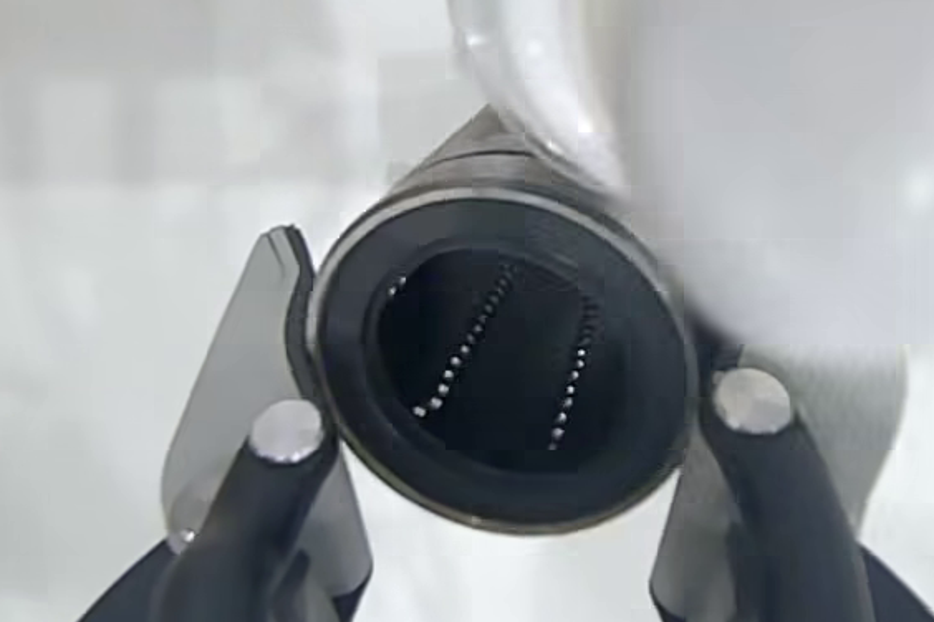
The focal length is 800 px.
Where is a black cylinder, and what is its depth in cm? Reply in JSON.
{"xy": [446, 450], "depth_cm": 10.5}
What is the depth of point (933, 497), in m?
0.18
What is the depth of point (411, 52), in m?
0.16
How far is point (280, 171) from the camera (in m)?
0.17
